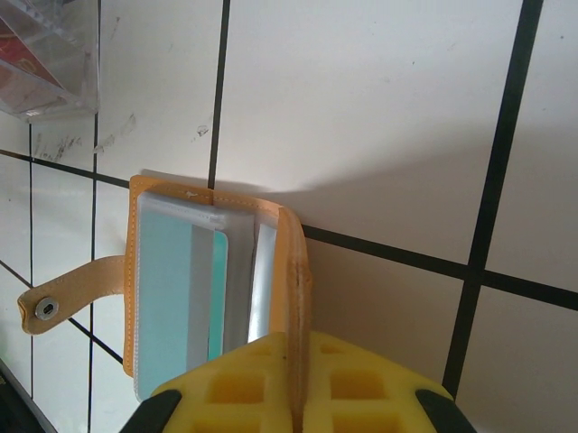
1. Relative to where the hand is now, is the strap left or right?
left
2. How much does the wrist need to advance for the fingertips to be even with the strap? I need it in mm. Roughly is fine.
56 mm
